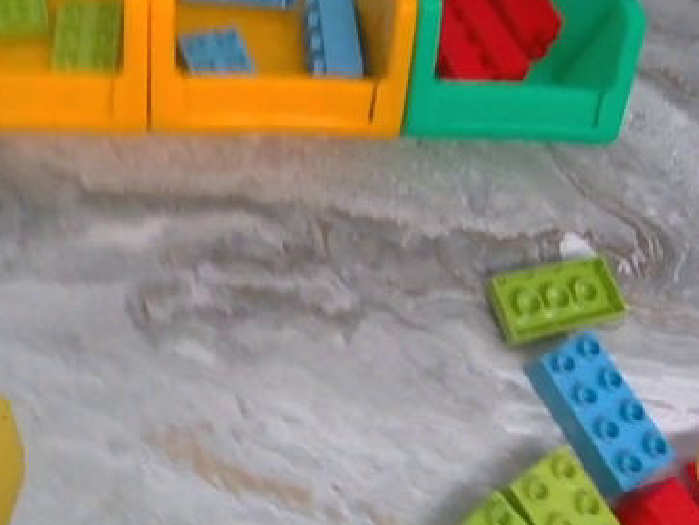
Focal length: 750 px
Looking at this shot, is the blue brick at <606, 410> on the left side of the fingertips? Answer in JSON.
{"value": false}

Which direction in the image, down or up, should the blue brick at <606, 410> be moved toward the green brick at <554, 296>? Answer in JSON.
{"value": "up"}

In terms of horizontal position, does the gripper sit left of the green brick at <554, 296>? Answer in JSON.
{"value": true}

